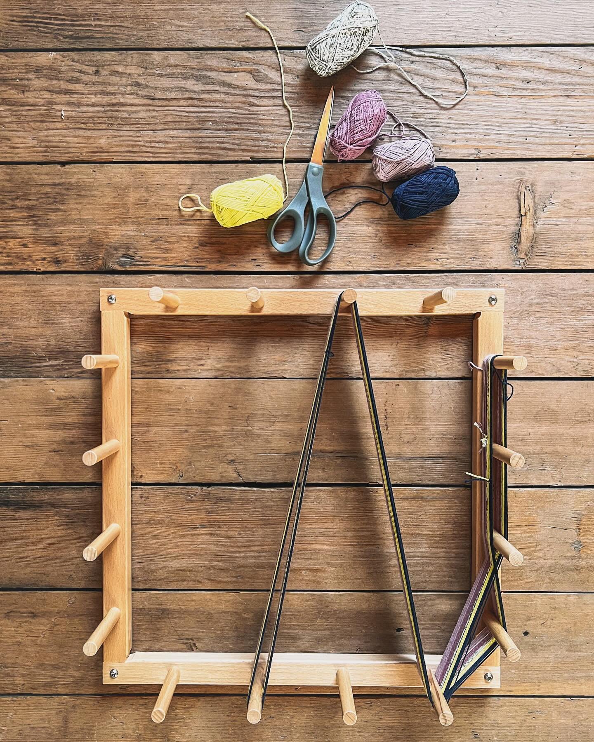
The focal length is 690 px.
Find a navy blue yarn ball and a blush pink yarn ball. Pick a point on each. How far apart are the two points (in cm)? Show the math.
Navy blue yarn ball: pixel (425, 193), depth ≈ 80.5 cm
Blush pink yarn ball: pixel (359, 125), depth ≈ 80.5 cm
Offset in the image plane ≈ 11.0 cm
Depth offset = 80.5 - 80.5 = 0.0 cm
Distance = sqrt(offset in the image plane^2 + depth offset^2) = sqrt(11.0^2 + 0.0^2) = 11.0 cm
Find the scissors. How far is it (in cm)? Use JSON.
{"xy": [309, 200], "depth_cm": 83.2}
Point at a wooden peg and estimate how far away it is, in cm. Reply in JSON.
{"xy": [256, 695], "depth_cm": 75.1}
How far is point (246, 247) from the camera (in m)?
0.847
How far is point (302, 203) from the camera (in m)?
0.833
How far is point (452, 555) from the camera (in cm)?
84.6
